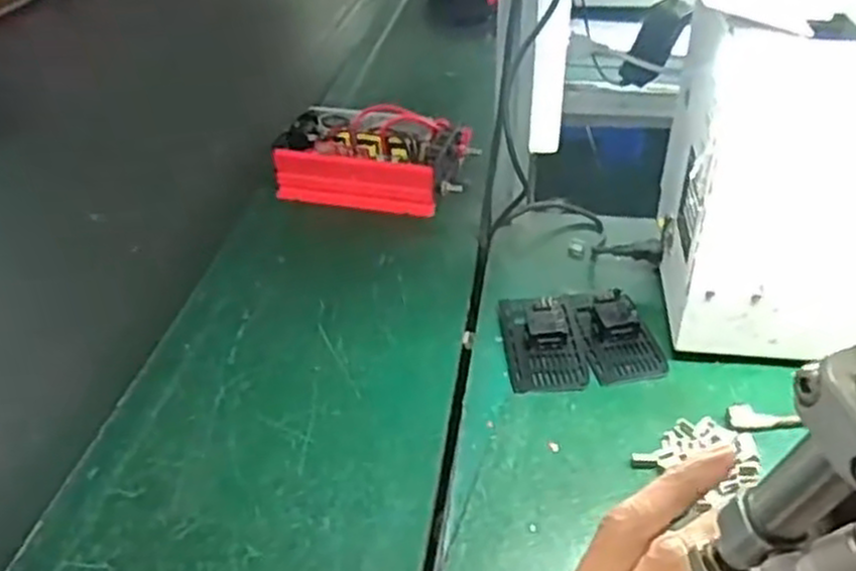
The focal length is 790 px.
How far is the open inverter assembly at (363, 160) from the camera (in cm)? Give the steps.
Edges: (273, 146), (460, 170)
Real size ≈ 24.1 cm
Size in the image = √((460 - 273)² + (170 - 146)²) = 189 px
Depth = focal length × real size / size in the image = 790 × 24.1 / 189 = 100.7 cm
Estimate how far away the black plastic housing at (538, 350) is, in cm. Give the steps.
Edges: (545, 296), (545, 391)
Real size ≈ 9.0 cm
Size in the image = 391 - 296 = 95 px
Depth = focal length × real size / size in the image = 790 × 9.0 / 95 = 74.8 cm
